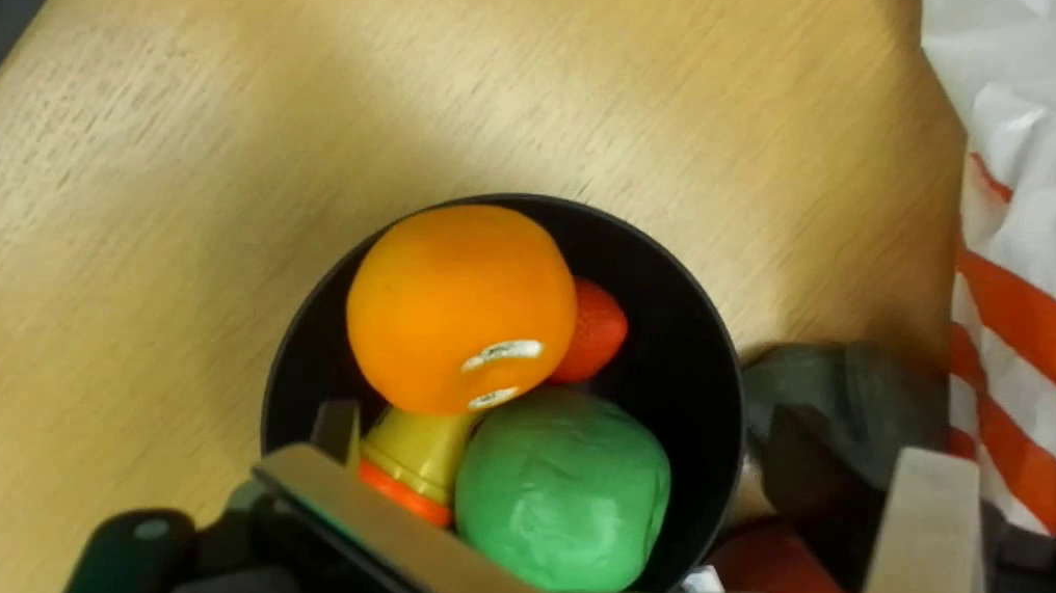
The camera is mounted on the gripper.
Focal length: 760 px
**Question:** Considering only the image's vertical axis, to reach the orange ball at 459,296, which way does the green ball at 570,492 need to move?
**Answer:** Up.

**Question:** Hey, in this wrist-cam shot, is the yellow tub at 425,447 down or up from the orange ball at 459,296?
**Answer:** Down.

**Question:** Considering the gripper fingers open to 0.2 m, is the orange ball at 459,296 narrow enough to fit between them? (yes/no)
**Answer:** Yes.

